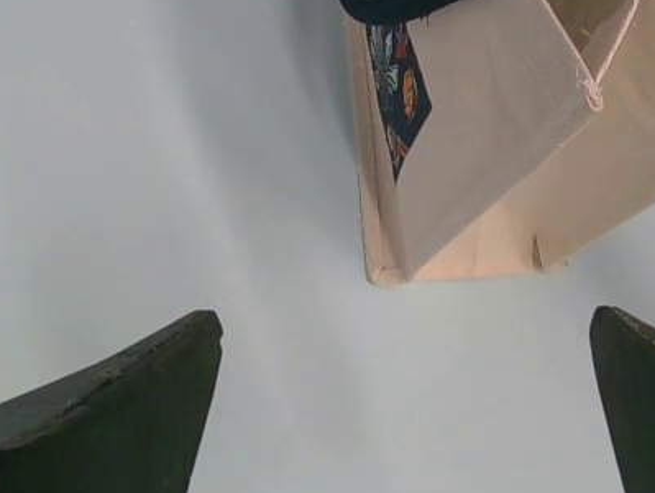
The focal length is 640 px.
Give the 3D distance separating pixel [448, 311] and pixel [174, 9].

0.293m

Estimate the real-world distance between pixel [573, 492] and pixel [140, 248].

0.325m

Along the viewing direction, how far away is pixel [289, 68]?

0.477m

How far off is pixel [38, 224] from whoever took this picture?

0.420m

